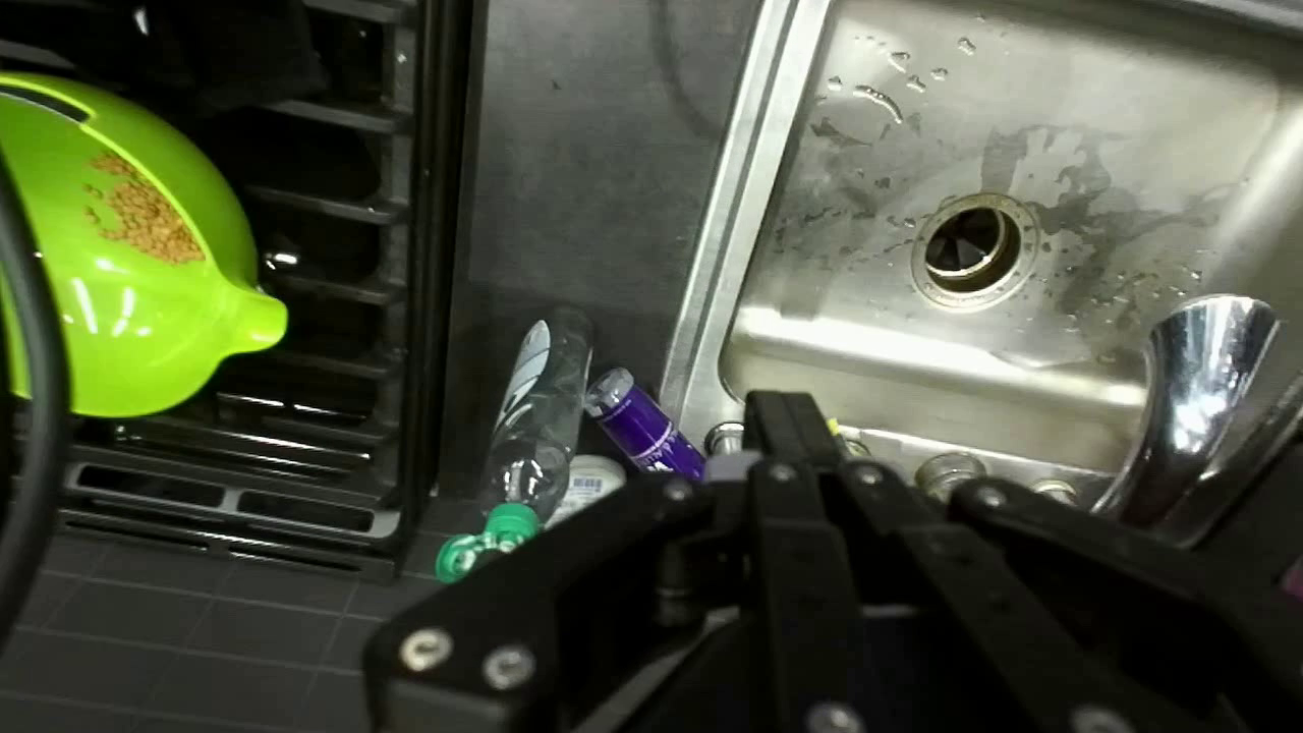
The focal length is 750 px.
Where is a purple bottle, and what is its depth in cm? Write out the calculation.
Location: (635, 424)
Edges: (624, 450), (665, 415)
Size in pixels = √((665 − 624)² + (450 − 415)²) = 54 px
Actual size ≈ 4.4 cm
Depth = focal length × actual size / size in pixels = 750 × 4.4 / 54 = 61.1 cm
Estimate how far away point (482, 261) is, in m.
0.577
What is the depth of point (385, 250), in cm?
48.3
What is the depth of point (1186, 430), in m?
0.425
